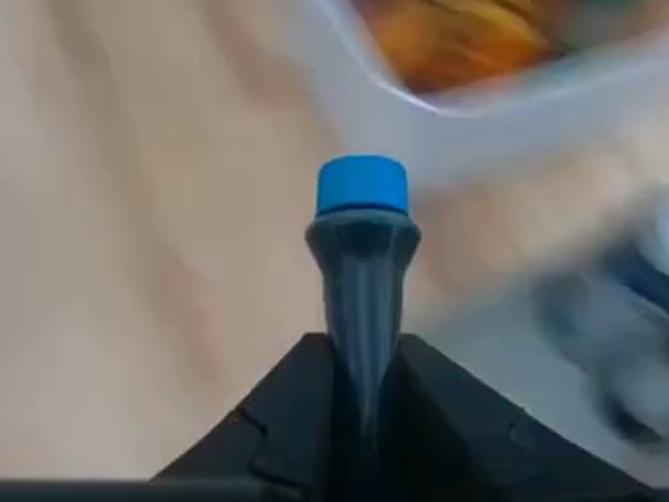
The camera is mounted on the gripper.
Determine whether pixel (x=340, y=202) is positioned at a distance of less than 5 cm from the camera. no
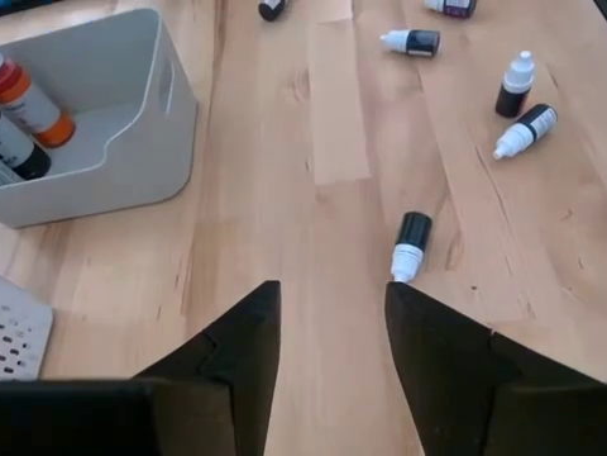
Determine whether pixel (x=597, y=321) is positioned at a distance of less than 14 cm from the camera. no
